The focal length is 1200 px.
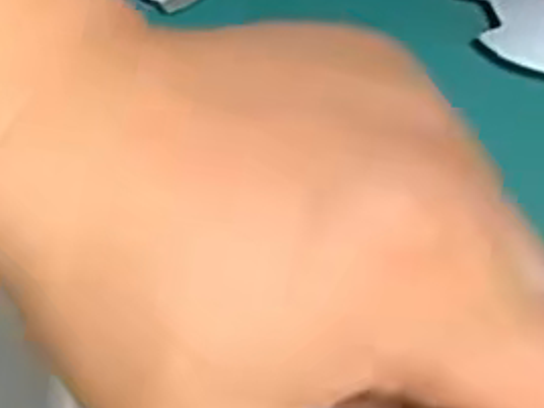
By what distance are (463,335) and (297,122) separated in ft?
0.15

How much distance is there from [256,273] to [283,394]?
2.2 cm

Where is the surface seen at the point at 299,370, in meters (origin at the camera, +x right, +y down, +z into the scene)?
(0.005, 0.028, 0.206)

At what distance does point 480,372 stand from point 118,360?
0.06m

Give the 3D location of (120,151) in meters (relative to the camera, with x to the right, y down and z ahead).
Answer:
(-0.026, -0.009, 0.206)

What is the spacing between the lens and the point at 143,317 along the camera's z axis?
0.21 metres

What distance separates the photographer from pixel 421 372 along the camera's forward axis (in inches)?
8.13

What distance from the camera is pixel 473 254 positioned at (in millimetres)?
209

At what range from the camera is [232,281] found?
0.20 m

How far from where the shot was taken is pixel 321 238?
203 mm

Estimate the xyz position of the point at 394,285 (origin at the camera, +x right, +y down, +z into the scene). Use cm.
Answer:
(2.0, 1.4, 20.3)

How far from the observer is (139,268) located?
204 mm

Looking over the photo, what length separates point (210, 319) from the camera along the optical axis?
0.668ft

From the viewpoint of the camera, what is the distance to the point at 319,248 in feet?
0.67

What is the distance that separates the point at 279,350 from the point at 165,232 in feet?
0.09

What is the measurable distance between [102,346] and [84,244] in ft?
0.06

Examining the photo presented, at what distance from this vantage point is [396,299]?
0.20 metres
